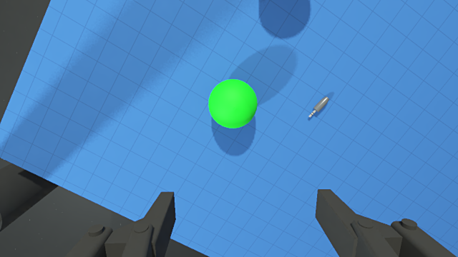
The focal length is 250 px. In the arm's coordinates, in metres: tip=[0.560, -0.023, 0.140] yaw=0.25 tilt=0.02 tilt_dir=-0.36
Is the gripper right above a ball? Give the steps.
Ball: pixel (232, 103)
Where the gripper would land: (228, 113)
Gap right in the image ~ 0.005 m
Gap up in the image ~ 0.013 m
Image right, in the arm's axes = (cos(yaw), sin(yaw)) = (cos(0.25), sin(0.25)) = (0.969, 0.247)
Image up, in the arm's axes = (-sin(yaw), cos(yaw)) = (-0.247, 0.969)
Move = gap right * image right + gap up * image up = 0.005 * (0.969, 0.247) + 0.013 * (-0.247, 0.969) = (0.002, 0.014) m
Target = tip + move = (0.560, -0.023) + (0.002, 0.014) = (0.562, -0.009) m
Distance to move = sqrt(0.002**2 + 0.014**2) = 0.014 m
Lined up (within 0.02 m)? 0.014 < 0.02, so yes
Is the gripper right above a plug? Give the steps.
Plug: pixel (320, 106)
Where the gripper would land: (228, 113)
Gap right in the image ~ 0.139 m
Gap up in the image ~ -0.002 m
Image right, in the arm's axes = (cos(yaw), sin(yaw)) = (cos(0.25), sin(0.25)) = (0.969, 0.247)
Image up, in the arm's axes = (-sin(yaw), cos(yaw)) = (-0.247, 0.969)
Move = gap right * image right + gap up * image up = 0.139 * (0.969, 0.247) + (-0.002) * (-0.247, 0.969) = (0.135, 0.032) m
Target = tip + move = (0.560, -0.023) + (0.135, 0.032) = (0.695, 0.009) m
Distance to move = sqrt(0.135**2 + 0.032**2) = 0.139 m
Lined up (within 0.02 m)? 0.139 >= 0.02, so no
